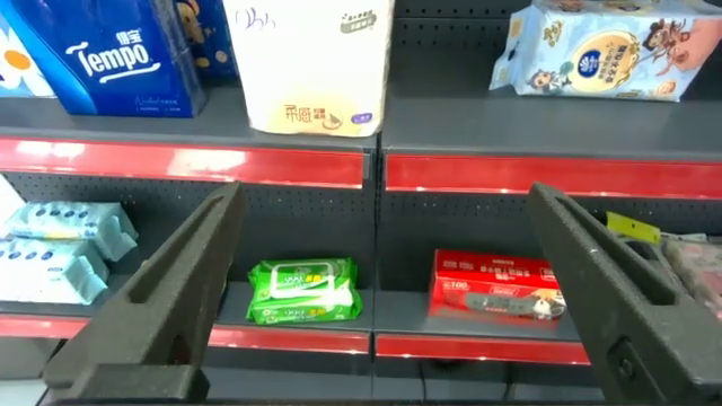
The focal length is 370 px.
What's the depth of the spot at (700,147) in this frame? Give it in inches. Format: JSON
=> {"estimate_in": 15.9}
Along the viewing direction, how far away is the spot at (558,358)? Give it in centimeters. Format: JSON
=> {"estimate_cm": 70.2}
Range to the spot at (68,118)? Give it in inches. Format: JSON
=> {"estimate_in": 18.6}
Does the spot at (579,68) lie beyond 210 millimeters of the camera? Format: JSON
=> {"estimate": true}
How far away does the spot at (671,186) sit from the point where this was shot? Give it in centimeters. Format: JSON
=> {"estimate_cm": 39.9}
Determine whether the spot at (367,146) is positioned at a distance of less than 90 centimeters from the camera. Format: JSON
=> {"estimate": true}
